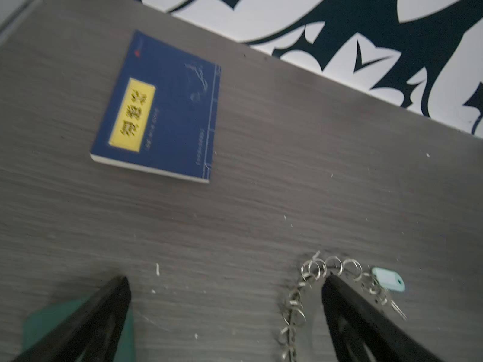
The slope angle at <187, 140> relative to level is 4°.
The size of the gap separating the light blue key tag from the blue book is 244 millimetres.
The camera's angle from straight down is 31°.
